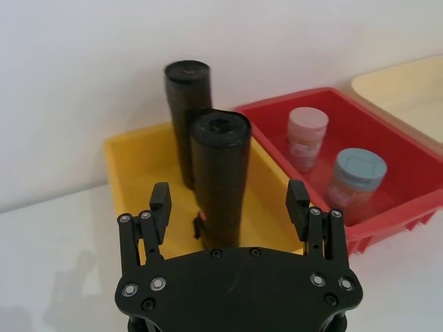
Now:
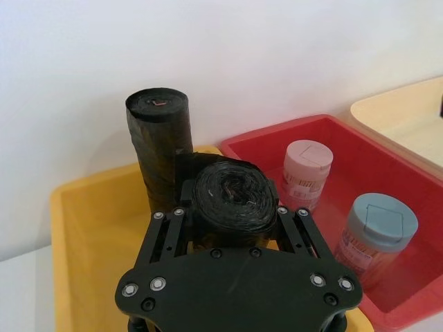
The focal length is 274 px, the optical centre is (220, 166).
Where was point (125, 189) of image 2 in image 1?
[158, 143]
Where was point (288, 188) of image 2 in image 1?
[290, 147]
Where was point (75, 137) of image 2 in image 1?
[123, 99]
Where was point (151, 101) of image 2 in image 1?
[183, 70]
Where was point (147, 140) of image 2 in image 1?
[180, 99]
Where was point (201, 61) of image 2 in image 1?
[221, 39]
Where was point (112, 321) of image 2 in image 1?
hidden
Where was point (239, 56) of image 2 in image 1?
[253, 34]
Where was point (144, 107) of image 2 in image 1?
[178, 74]
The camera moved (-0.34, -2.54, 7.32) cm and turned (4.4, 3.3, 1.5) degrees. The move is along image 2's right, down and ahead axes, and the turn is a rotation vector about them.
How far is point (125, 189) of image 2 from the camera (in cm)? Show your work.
Match in image 1: (158, 143)
Lens distortion: small
With the camera's turn undone = (158, 143) rotated by (-4.4, -3.3, -1.5) degrees = (141, 166)
Shift in y = 166 - 189 = -23 px
Pixels from centre = 166 - 166 = 0 px
Depth = (focal length * move down - pixels from centre * move ahead) / shift = (274 * (-2.54) - 0 * 7.32) / (-23) = (-695.96 - 0) / (-23) = -695.96 / (-23) = 30.3 cm
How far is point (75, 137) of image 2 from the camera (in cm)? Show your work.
Match in image 1: (123, 99)
Lens distortion: small
With the camera's turn undone = (123, 99) rotated by (-4.4, -3.3, -1.5) degrees = (105, 122)
Shift in x = 105 - 75 = 30 px
Pixels from centre = 105 - 220 = -115 px
Depth = (focal length * move right - pixels from centre * move ahead) / shift = (274 * (-0.34) - (-115) * 7.32) / 30 = (-93.16 - (-841.8)) / 30 = 748.64 / 30 = 25.0 cm
